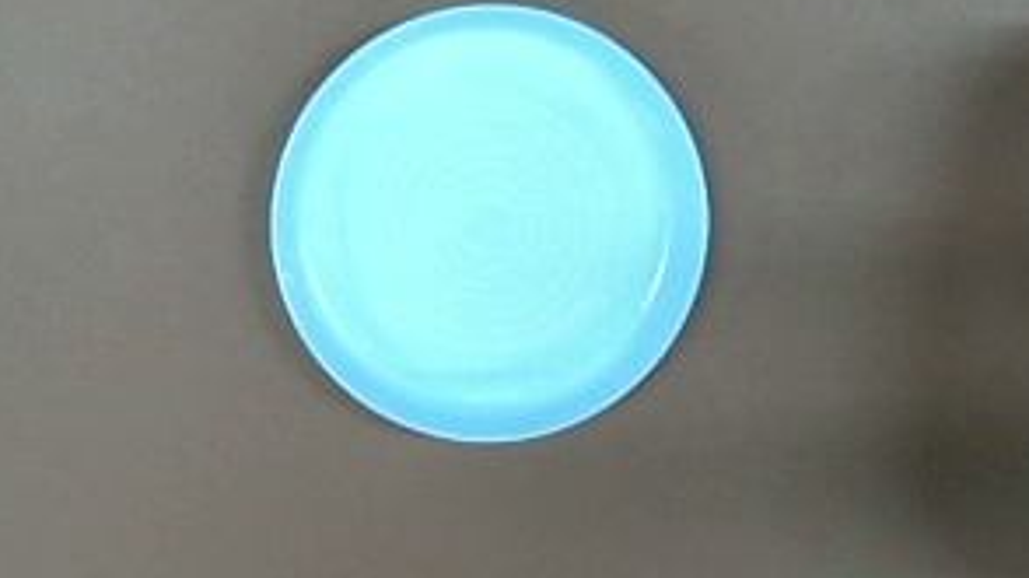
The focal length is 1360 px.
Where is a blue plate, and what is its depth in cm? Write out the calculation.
Position in the image: (488, 194)
Edge pixels: (274, 222), (708, 222)
Size in the image = 708 - 274 = 434 px
True size ≈ 18.6 cm
Distance from the camera = focal length * true size / size in the image = 1360 * 18.6 / 434 = 58.3 cm
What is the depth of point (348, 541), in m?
0.613
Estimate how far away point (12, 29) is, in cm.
57.9
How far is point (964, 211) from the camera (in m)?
0.600
